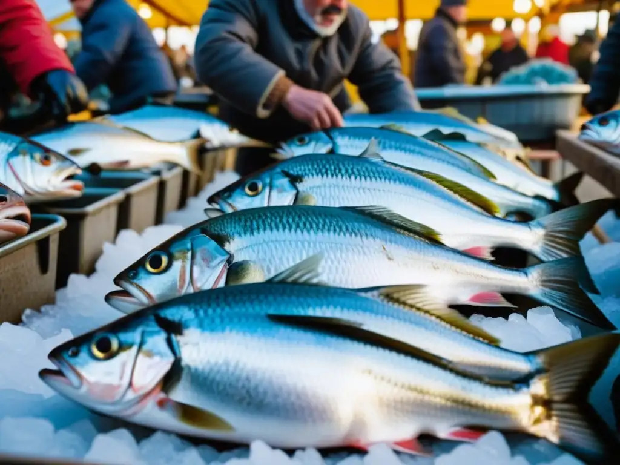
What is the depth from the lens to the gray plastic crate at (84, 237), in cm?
173.9
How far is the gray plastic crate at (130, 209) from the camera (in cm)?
224.6
